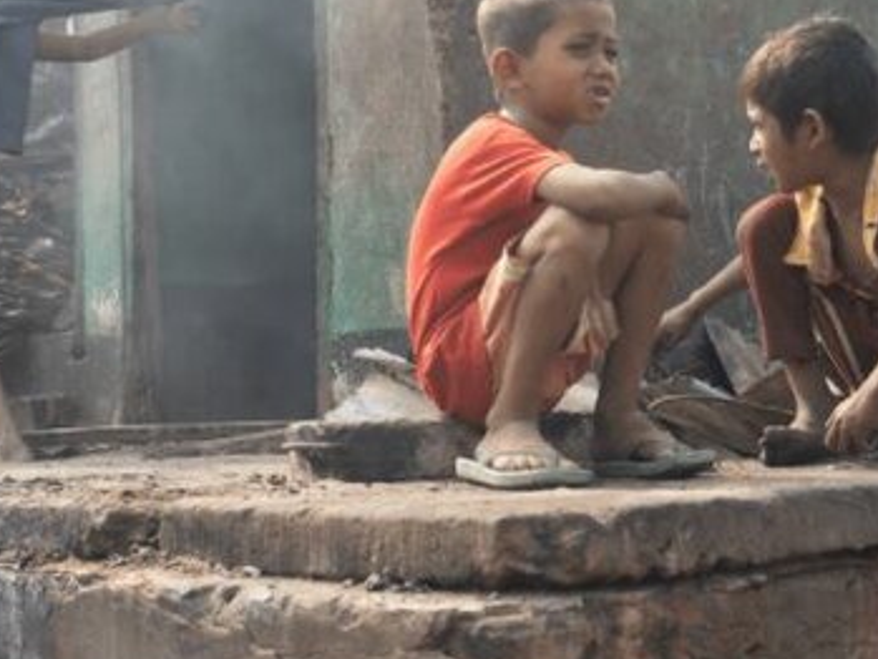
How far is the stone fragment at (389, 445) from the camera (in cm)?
320.3
